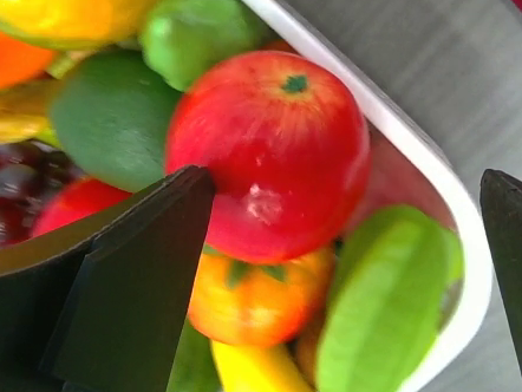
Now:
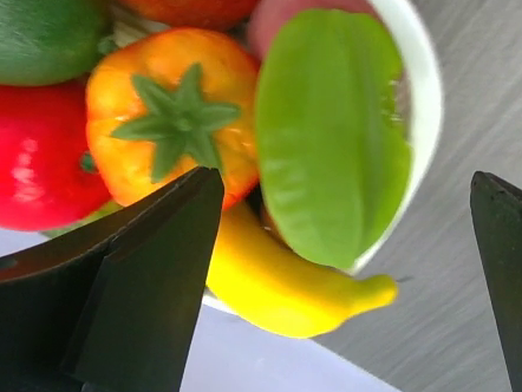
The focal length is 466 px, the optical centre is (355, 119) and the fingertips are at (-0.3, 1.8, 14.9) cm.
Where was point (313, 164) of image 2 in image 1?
[371, 333]
